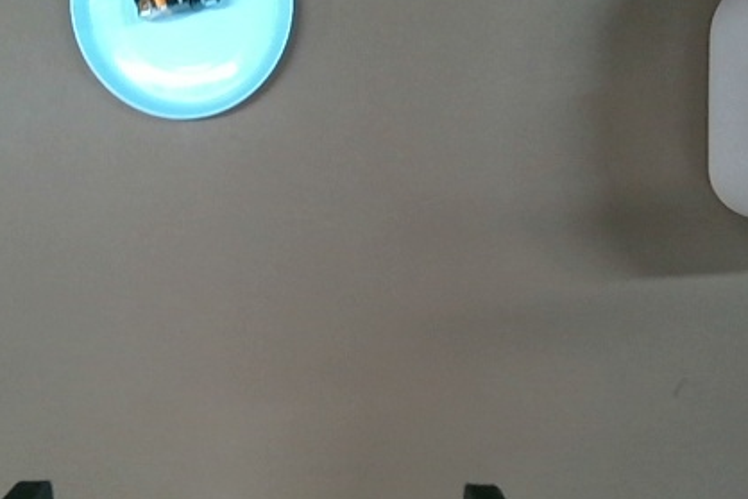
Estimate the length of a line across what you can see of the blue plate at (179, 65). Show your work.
Physical size ≈ 18.4 cm
Edge pixels: (70, 0), (292, 0)
Apparent size = 292 − 70 = 222 px
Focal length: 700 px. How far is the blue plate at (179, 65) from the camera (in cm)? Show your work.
Distance from the camera = focal length × physical size ÷ apparent size = 700 × 18.4 ÷ 222 = 58.0 cm
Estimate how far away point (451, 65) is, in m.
0.582
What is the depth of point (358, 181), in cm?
60.4
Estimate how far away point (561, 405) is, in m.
0.632
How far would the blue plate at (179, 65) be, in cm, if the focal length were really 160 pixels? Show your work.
Distance from the camera = focal length × physical size ÷ apparent size = 160 × 18.4 ÷ 222 = 13.3 cm
